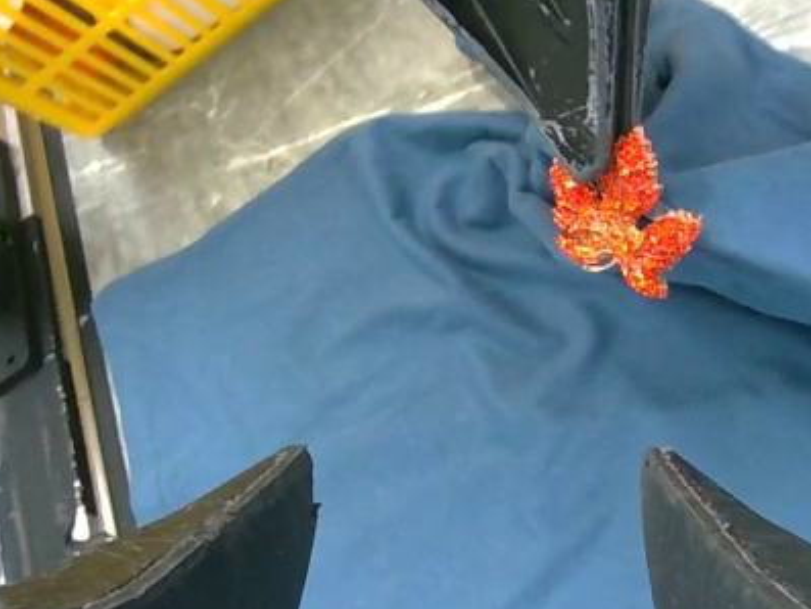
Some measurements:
compared to the red-orange sparkly brooch, is the garment located at (x=472, y=556) farther from or closer to the camera?
[A] farther [B] closer
Answer: [A] farther
Looking at this wrist camera image, in which direction, left or right, would the red-orange sparkly brooch have to be shifted to sit in line with the gripper?
[A] left [B] right
Answer: [A] left
I need the red-orange sparkly brooch at the garment located at (x=472, y=556). Do I move it left or right in the picture?
[A] right [B] left
Answer: [B] left
